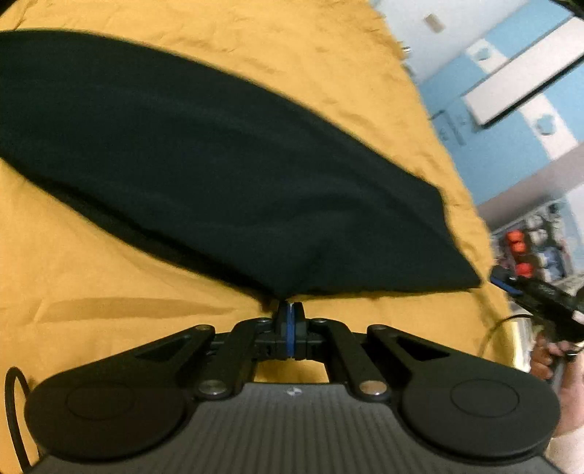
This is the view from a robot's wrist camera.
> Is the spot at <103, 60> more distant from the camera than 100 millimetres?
yep
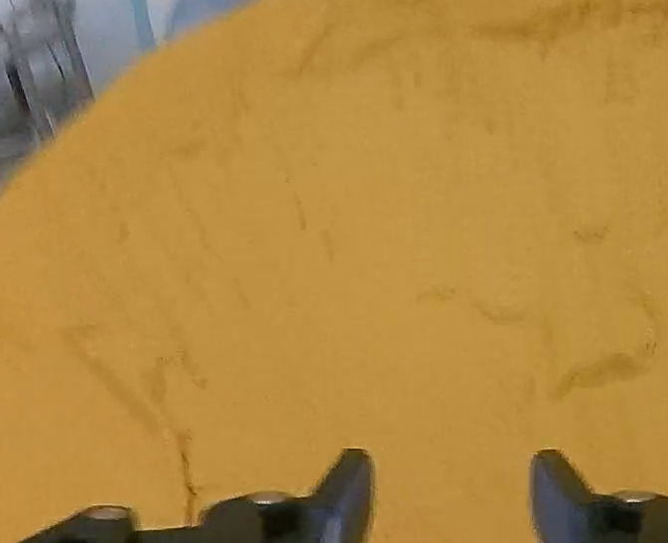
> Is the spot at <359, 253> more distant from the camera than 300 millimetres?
yep
